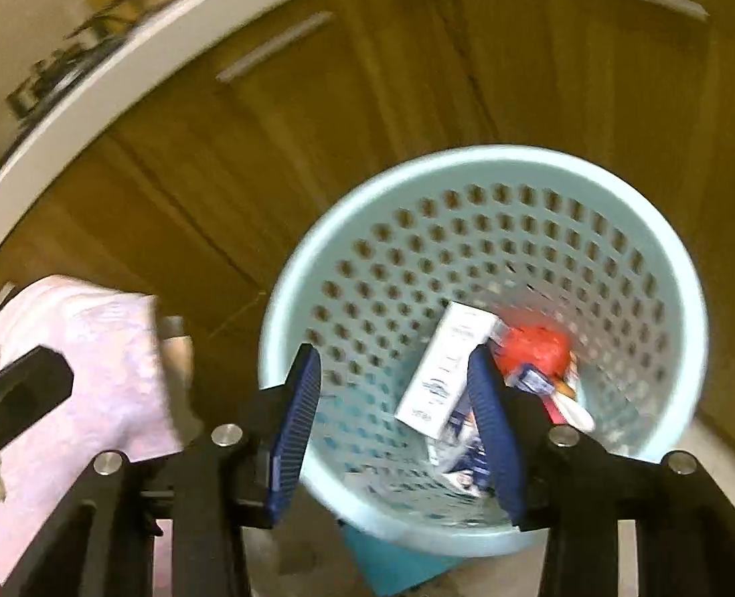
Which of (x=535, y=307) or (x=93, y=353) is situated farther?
(x=535, y=307)

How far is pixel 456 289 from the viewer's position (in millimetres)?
400

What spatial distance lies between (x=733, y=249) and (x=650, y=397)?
0.907ft

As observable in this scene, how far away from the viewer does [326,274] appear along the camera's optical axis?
305 millimetres

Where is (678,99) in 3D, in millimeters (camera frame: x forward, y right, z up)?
(270, 291, 181)

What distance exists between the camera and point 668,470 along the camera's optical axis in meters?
0.062

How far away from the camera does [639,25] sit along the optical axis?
24.9cm

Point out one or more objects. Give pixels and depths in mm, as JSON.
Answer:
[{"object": "milk carton", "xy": [446, 373], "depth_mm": 379}, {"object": "blue basket", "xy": [677, 292], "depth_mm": 183}]

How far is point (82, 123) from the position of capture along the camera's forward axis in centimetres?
31.4

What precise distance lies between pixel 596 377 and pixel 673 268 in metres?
0.194

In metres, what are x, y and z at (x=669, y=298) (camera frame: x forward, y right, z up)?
(0.194, 0.175, -0.004)

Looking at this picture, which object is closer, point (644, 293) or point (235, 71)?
point (644, 293)

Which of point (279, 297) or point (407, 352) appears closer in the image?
point (279, 297)

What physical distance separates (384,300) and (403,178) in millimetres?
112

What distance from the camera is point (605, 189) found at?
0.230 m

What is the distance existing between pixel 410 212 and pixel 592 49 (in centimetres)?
27.2

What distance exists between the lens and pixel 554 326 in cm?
39.1

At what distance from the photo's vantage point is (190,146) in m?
0.413
